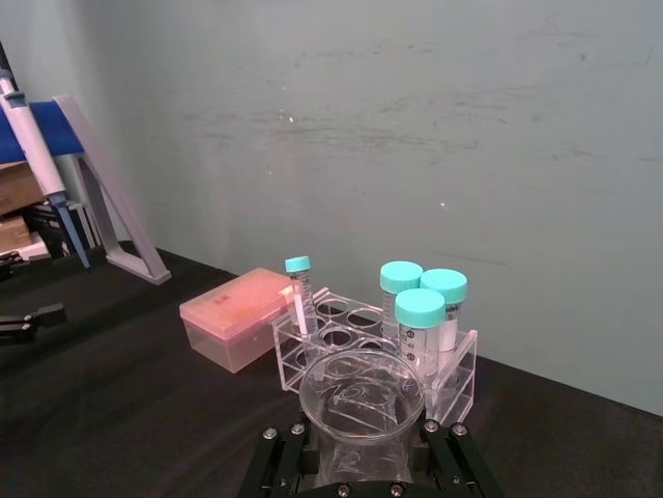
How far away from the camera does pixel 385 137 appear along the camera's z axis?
69.8 cm

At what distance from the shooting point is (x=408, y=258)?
0.762 m

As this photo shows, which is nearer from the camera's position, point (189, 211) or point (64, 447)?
point (64, 447)

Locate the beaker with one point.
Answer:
[362,387]

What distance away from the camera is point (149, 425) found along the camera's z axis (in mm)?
358

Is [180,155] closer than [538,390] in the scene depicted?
No

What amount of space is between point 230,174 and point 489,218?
626 mm

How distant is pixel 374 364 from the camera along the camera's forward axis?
151 mm

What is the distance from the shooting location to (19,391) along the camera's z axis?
16.49 inches

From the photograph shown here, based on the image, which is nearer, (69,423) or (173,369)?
(69,423)

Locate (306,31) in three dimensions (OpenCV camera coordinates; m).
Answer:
(-0.044, -0.385, 0.716)

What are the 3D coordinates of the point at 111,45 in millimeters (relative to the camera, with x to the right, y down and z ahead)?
(-604, -562, 1111)

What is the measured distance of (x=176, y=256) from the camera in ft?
2.330

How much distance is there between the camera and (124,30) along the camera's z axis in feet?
3.435

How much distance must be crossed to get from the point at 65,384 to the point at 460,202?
0.582 meters

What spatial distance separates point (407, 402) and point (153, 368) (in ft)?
1.205

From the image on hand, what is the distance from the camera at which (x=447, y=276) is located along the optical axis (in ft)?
0.997

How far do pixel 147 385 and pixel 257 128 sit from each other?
2.033ft
